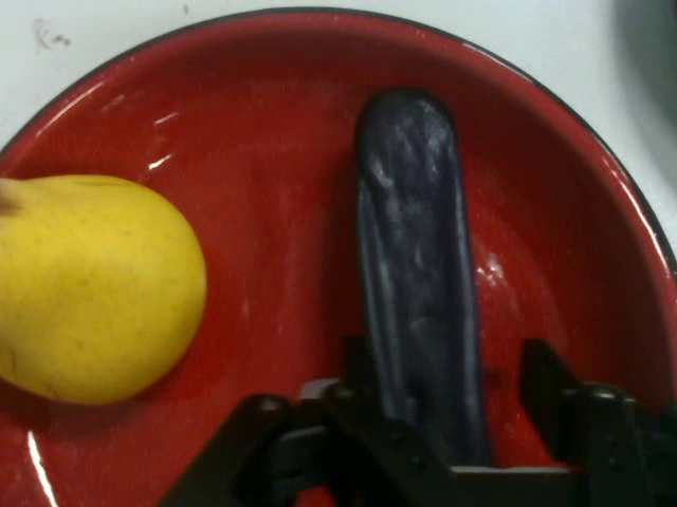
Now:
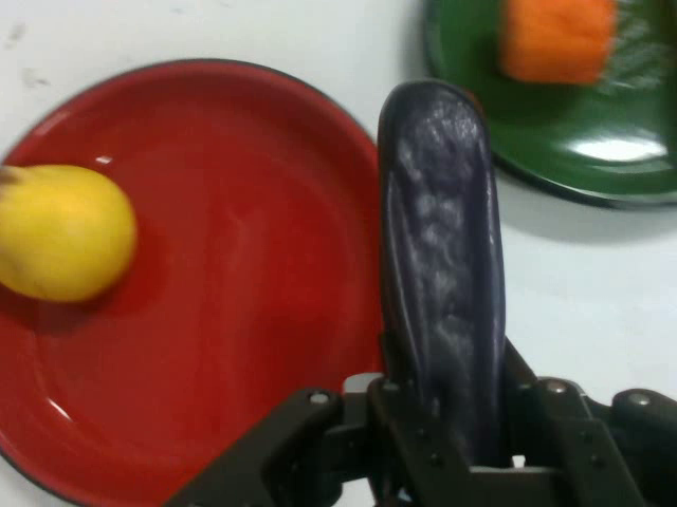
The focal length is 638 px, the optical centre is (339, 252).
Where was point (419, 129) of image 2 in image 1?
moved
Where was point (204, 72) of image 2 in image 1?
[319, 25]
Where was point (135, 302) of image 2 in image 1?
[199, 389]
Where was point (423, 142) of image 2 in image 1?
moved
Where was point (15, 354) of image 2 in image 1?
[10, 472]
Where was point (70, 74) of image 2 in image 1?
[103, 30]
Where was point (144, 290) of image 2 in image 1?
[213, 370]
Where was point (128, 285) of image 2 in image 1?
[188, 361]
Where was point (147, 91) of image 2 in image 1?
[225, 55]
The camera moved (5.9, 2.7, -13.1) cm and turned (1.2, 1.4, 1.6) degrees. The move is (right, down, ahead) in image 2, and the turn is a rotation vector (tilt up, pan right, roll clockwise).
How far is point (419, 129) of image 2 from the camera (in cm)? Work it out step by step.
Same point in image 1: it moved, so can't triangulate
Depth ≈ 16.9 cm
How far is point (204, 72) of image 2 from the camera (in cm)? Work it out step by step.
Same point in image 1: (319, 25)
Lens distortion: small
With the camera's turn undone = (319, 25) rotated by (-1.2, -1.4, -1.6) degrees = (297, 41)
Shift in x = 297 − 204 = 93 px
Pixels from centre = 297 − 339 = -42 px
Depth = (focal length × move right − pixels from centre × move ahead) ÷ shift = (638 × 5.9 − (-42) × (-13.1)) ÷ 93 = (3764.2 − 550.2) ÷ 93 = 3214 ÷ 93 = 34.6 cm
